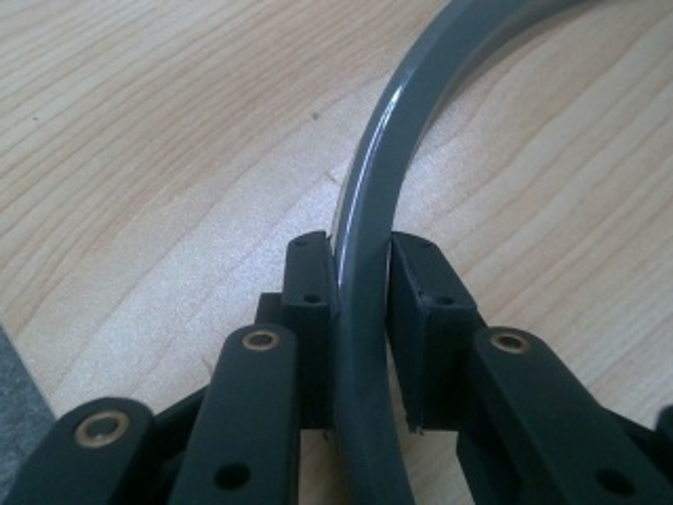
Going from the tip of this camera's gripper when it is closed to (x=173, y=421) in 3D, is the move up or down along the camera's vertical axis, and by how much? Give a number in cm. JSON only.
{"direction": "down", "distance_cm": 1.8}

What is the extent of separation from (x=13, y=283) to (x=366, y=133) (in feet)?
0.311

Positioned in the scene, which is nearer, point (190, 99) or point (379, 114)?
point (379, 114)

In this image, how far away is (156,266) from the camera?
0.374ft

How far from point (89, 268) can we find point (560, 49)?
0.148m

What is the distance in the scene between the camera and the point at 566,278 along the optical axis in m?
0.120

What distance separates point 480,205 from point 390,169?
0.125 feet

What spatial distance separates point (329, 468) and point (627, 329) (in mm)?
82

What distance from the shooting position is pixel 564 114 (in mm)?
133

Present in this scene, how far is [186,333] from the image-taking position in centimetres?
11.0

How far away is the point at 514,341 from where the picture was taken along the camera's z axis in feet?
0.239

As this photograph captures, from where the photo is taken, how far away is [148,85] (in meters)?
0.128

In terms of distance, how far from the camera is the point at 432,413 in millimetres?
78

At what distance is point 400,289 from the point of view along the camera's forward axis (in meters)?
0.086

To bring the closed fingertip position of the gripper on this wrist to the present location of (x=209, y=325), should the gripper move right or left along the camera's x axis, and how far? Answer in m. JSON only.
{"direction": "left", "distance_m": 0.037}

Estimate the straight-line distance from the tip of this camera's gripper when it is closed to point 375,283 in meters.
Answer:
0.020

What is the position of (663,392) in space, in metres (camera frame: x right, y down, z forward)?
(0.079, 0.034, 0.113)

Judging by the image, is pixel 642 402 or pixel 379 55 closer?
pixel 642 402

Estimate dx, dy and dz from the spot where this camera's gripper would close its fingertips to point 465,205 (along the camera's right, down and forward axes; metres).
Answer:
(0.029, -0.019, 0.011)

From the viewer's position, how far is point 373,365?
8.8 cm

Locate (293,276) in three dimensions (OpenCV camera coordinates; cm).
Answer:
(-0.8, 0.4, 8.4)

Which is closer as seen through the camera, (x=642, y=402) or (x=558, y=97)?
(x=642, y=402)

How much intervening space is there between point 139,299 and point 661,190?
142 mm

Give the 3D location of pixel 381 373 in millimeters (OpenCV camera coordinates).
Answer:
(9, 23, 88)

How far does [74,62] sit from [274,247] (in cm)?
8.2
